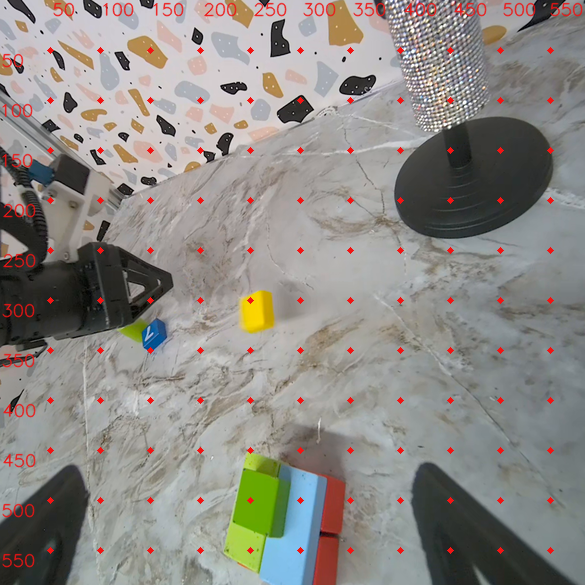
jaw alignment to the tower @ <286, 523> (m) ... 0.024 right / 0.124 down
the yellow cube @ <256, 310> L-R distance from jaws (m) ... 0.010 right
